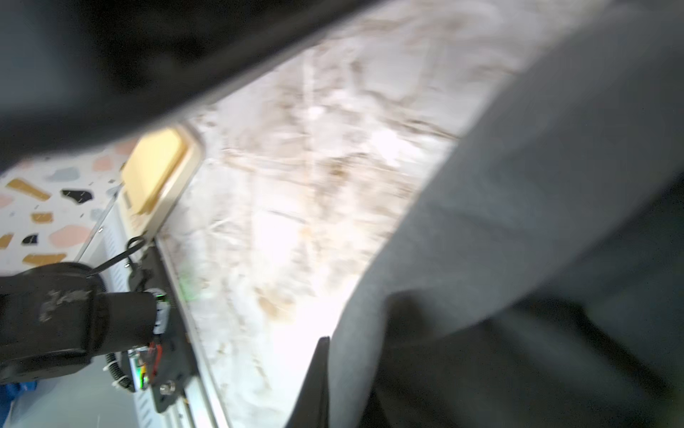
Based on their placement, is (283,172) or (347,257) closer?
(347,257)

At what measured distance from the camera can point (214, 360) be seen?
26.2 cm

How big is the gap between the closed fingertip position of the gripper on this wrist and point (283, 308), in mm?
156

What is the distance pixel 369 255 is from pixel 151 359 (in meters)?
0.300

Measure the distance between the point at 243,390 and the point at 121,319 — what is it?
15.8cm

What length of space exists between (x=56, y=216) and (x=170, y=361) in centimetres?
40.4

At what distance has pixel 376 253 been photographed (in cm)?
20.3

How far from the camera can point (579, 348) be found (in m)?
0.133

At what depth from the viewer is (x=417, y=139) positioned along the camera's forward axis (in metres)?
0.211

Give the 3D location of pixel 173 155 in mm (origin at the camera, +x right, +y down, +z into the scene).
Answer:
(-237, -77, 347)

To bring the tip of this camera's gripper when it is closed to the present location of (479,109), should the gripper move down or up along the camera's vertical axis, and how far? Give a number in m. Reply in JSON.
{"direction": "up", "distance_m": 0.128}

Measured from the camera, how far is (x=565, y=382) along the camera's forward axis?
133 mm

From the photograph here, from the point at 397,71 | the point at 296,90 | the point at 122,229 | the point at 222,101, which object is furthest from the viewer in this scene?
the point at 122,229

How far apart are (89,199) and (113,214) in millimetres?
59

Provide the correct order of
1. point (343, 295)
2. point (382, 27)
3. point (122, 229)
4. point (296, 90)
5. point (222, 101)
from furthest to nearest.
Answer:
point (122, 229) > point (222, 101) > point (296, 90) > point (382, 27) > point (343, 295)

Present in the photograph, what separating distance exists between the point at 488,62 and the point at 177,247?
0.416m

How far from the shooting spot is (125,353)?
1.107ft

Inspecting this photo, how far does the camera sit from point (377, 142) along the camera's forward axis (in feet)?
0.752

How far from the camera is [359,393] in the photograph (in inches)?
2.56

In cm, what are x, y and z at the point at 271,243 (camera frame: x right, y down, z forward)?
(-7.1, 3.3, 26.2)

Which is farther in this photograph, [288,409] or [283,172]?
[283,172]

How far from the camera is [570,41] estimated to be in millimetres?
171

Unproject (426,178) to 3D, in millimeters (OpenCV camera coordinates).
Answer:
(75, -26, 199)

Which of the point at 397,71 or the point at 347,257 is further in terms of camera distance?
the point at 397,71

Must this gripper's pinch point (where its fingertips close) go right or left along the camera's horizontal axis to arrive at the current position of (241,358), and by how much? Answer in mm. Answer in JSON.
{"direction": "left", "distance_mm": 98}

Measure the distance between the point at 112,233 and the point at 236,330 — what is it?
36.9 centimetres

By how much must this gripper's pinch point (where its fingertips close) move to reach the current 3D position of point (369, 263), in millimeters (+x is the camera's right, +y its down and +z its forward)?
(29, -10, 110)
